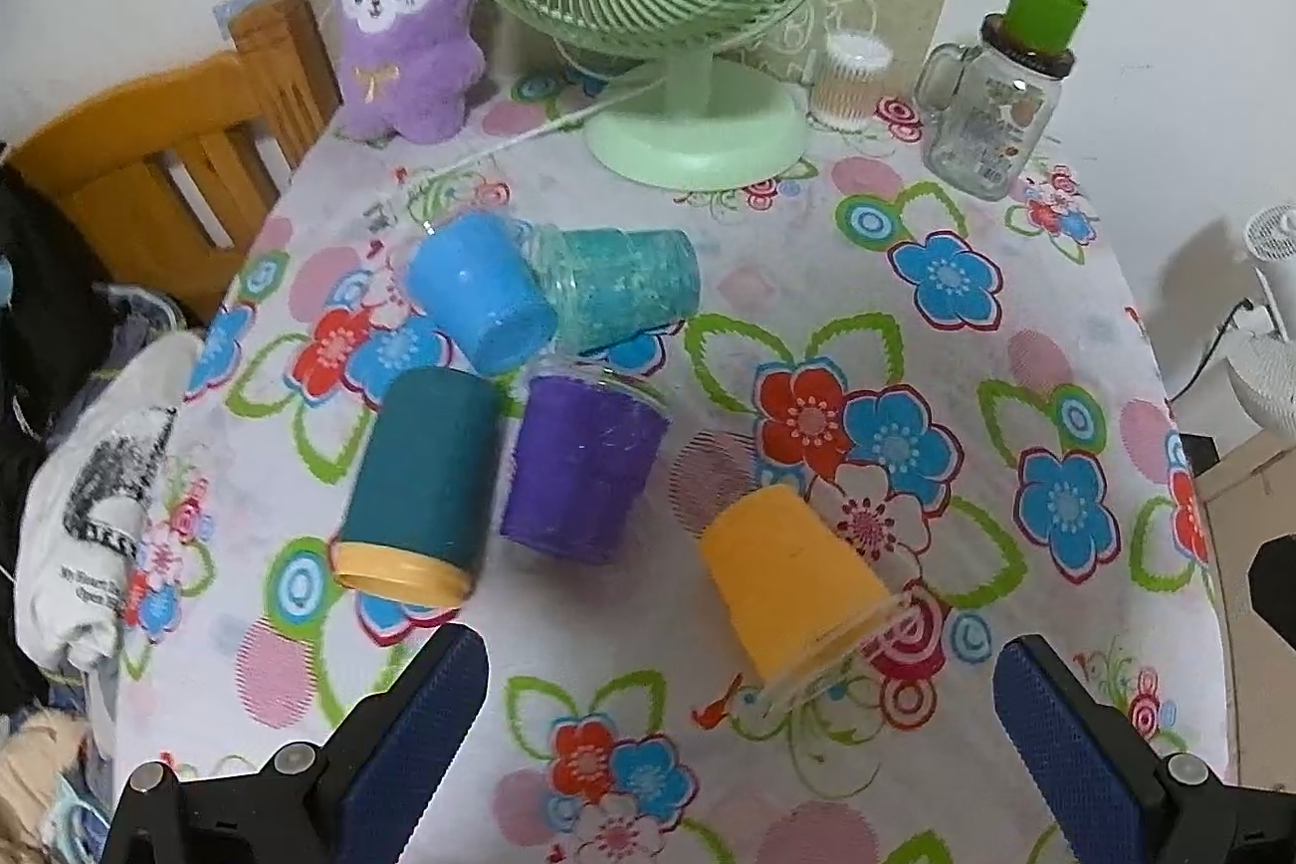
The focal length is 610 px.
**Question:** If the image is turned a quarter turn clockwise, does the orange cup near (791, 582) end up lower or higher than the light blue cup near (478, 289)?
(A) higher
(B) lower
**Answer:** B

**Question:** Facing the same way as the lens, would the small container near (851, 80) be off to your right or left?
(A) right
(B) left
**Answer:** A

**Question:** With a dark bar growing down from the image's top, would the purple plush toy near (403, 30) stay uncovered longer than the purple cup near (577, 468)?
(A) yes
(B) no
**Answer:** B

